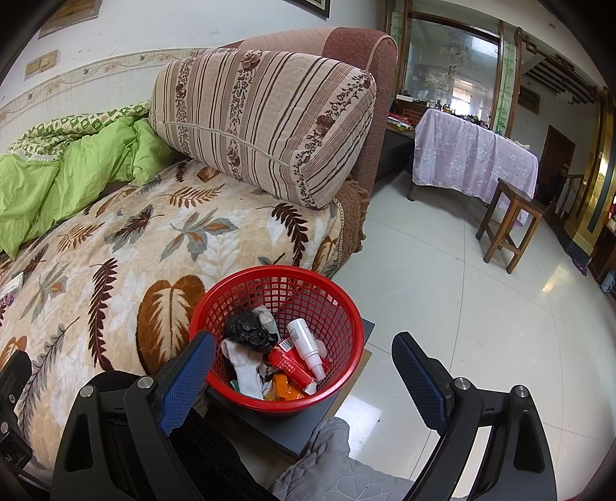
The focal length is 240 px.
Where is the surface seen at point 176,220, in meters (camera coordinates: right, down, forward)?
(-0.272, -0.097, 0.447)

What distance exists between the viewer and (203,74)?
1.443 feet

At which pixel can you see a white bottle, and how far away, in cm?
(306, 345), 33.3 cm

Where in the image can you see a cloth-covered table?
[474,154]

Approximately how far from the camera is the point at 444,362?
2.251 feet

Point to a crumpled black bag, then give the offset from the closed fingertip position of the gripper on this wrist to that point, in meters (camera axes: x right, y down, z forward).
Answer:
[248, 332], offset (-0.075, 0.052, 0.174)

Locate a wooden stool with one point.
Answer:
(508, 224)

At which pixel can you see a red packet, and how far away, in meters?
(289, 366), 0.301 meters

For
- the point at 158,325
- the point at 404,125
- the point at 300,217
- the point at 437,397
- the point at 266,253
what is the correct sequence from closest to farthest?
the point at 437,397, the point at 158,325, the point at 266,253, the point at 300,217, the point at 404,125

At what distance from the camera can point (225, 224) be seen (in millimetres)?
436

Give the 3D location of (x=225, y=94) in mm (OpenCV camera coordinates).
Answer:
(-195, -423, 449)

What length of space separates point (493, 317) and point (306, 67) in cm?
119.9

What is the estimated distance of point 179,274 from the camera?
32.5 centimetres

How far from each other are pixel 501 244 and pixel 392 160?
1.023 meters

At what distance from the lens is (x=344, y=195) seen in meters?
0.585

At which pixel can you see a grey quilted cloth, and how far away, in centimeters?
(327,463), 23.0 centimeters

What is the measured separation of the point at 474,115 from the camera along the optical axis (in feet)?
6.915

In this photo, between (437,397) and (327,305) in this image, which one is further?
(327,305)

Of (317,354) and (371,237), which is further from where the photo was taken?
(371,237)

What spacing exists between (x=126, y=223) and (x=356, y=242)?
2.053 feet

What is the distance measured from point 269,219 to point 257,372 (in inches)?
11.35

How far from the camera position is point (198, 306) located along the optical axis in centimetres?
27.6

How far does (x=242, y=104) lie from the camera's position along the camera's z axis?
438 millimetres
